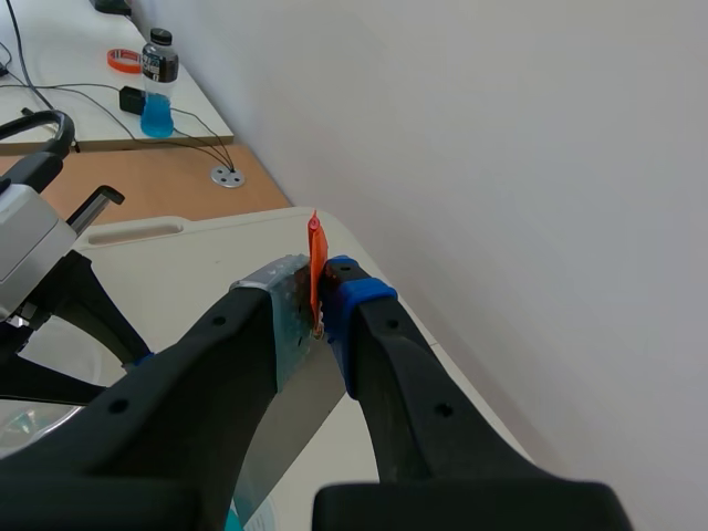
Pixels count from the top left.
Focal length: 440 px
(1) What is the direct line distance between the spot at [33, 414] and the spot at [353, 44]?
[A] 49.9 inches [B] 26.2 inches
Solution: [B]
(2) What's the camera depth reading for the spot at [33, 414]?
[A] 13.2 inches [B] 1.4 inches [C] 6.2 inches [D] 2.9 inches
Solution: [A]
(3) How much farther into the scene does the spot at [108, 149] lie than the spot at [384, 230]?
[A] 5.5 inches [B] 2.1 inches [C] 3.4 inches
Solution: [A]
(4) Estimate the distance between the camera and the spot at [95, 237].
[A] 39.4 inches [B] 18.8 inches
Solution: [B]
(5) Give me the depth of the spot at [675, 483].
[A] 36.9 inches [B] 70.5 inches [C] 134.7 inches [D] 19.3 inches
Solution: [D]
